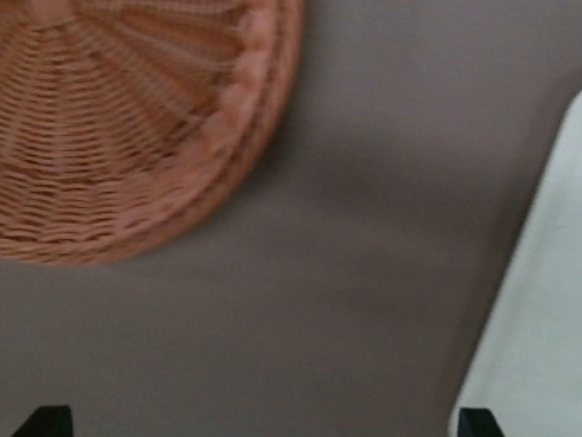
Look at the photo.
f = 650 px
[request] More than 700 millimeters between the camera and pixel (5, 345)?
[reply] no
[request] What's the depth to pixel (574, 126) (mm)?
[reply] about 358 millimeters
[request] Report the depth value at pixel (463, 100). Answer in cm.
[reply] about 36.7 centimeters
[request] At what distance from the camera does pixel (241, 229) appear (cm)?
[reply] about 41.1 centimeters
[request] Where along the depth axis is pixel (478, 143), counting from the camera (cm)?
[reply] about 37.2 centimeters
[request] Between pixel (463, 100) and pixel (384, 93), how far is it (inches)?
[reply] about 1.8 inches
